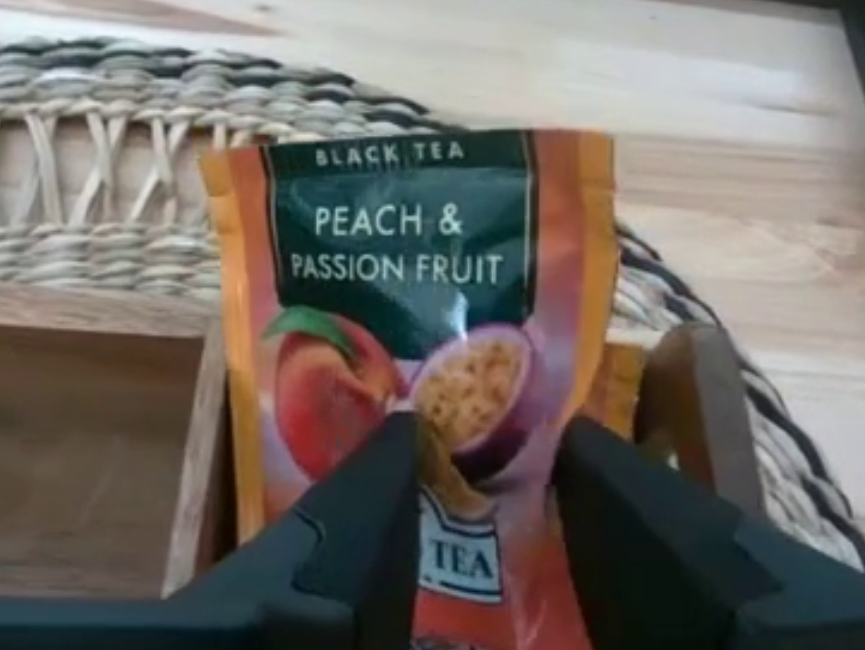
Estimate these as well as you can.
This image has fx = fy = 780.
What side-to-side motion aligns the claw with the red tea sachet near [413, 281]? In millimetres, please. Format: JSON Use signs: + is right.
Answer: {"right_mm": -11}
remaining TCP advance to the red tea sachet near [413, 281]? In millimetres, please. Format: JSON
Answer: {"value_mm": 7}
I'm the arm. In my wrist camera, how far is the red tea sachet near [413, 281] above or below where I'm pointing? In millimetres, please. Format: JSON Count up as positive.
Answer: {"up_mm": 21}
